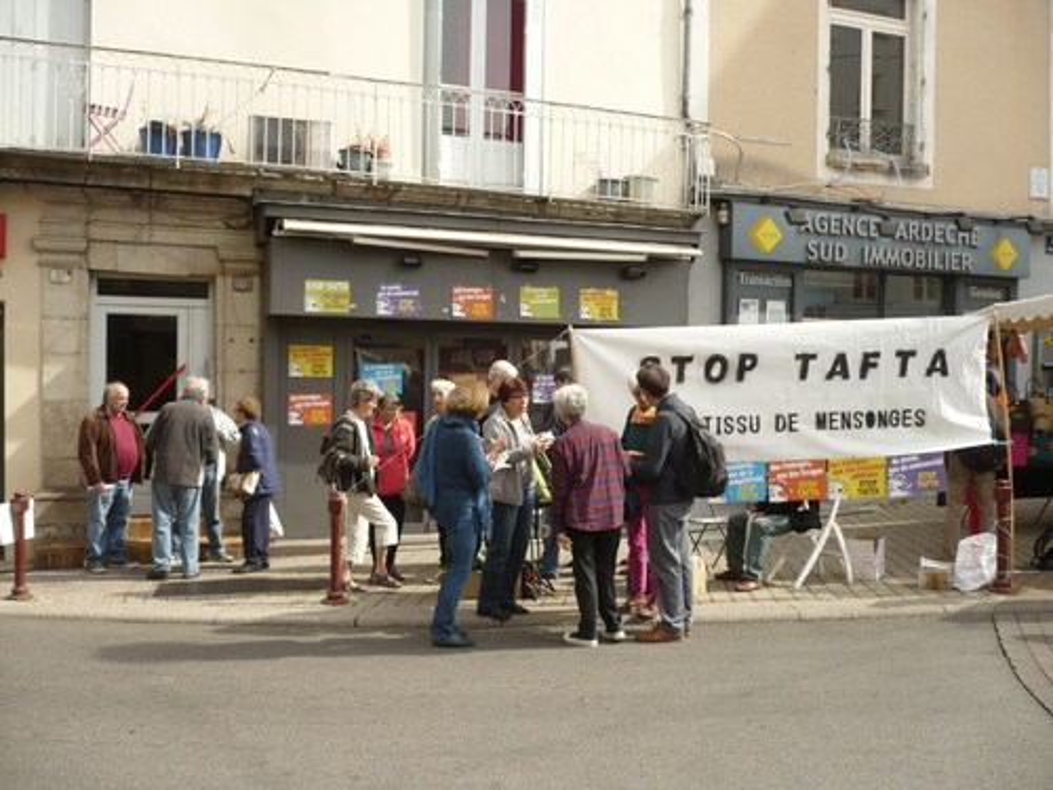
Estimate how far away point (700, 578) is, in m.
9.95
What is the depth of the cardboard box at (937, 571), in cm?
1007.8
